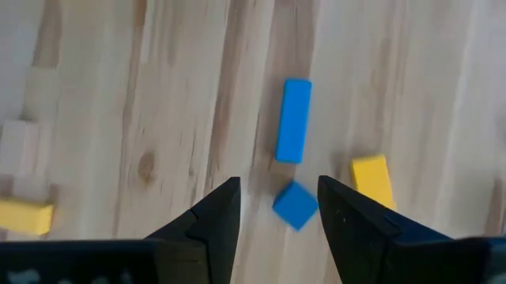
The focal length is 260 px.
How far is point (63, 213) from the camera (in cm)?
27.5
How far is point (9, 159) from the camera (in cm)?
26.4
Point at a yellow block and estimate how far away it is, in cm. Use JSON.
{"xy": [25, 217], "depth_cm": 26.5}
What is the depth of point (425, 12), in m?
0.235
